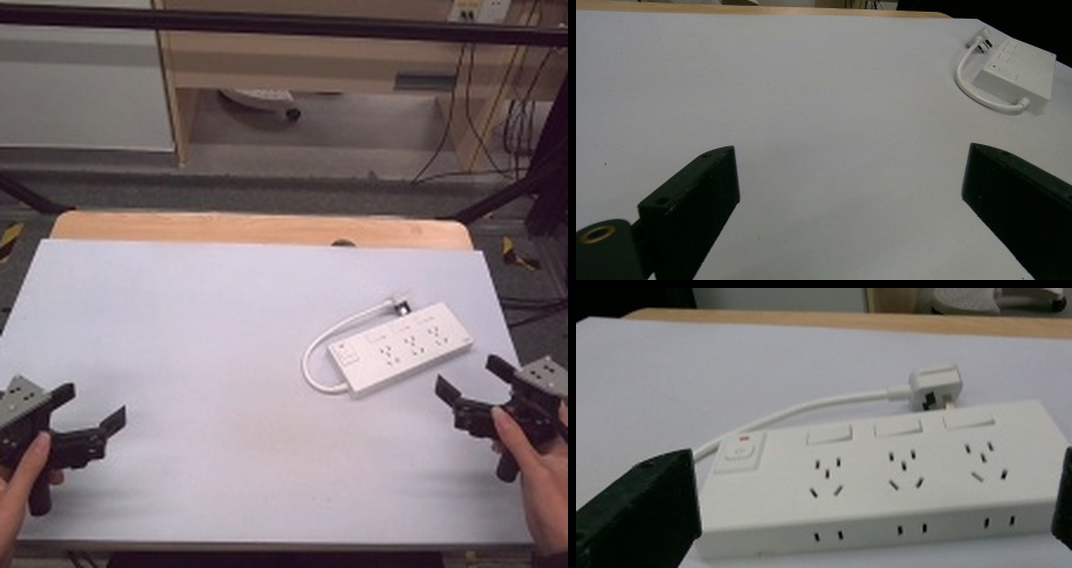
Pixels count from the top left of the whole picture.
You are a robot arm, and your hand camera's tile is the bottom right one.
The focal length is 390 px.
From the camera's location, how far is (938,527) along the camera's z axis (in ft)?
0.644

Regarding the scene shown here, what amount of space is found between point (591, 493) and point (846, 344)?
0.270 meters

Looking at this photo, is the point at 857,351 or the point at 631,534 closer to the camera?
the point at 631,534

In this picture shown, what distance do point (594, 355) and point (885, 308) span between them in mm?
1297

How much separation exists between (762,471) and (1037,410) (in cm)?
17.3

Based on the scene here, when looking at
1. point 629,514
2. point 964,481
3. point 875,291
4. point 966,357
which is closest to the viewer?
point 629,514

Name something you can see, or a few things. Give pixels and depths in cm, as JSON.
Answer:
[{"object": "power strip", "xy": [883, 483], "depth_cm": 21.1}, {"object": "switch", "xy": [740, 455], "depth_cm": 25.0}]

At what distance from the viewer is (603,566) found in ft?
0.209

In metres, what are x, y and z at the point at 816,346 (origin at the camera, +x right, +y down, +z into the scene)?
(-0.008, -0.089, 0.429)

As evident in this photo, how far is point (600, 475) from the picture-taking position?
30.7 centimetres

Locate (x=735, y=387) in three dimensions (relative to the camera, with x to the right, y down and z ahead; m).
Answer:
(-0.086, -0.039, 0.383)

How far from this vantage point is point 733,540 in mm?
210

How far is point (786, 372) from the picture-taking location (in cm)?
38.9

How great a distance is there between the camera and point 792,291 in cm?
159.2

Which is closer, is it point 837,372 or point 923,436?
point 923,436

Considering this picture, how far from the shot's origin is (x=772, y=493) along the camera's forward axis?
0.721ft

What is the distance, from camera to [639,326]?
600 mm

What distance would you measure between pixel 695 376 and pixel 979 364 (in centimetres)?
28.4
